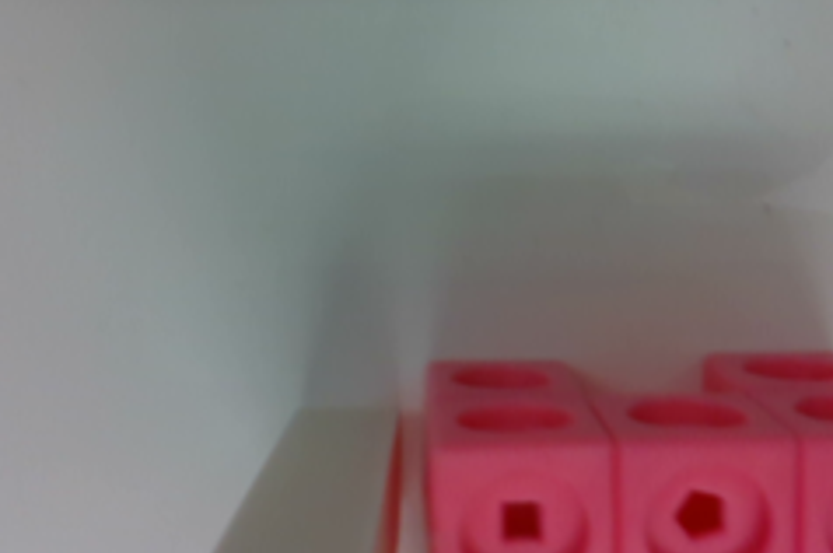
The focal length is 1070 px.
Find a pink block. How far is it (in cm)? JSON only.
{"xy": [736, 502], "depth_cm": 13.6}
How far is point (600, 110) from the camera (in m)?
0.17
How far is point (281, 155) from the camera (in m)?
0.17
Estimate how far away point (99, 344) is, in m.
0.17
